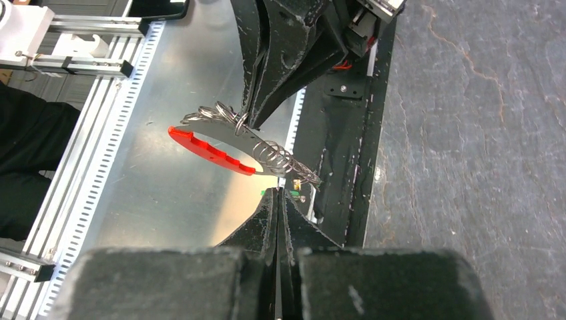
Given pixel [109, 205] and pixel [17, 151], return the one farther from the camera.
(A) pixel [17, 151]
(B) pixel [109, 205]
A
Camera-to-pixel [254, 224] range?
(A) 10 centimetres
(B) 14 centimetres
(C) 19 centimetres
A
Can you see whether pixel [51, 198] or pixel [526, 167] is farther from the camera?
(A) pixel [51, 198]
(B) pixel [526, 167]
A
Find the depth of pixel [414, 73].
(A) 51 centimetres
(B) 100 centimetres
A
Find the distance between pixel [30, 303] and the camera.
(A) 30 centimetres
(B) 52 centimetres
B
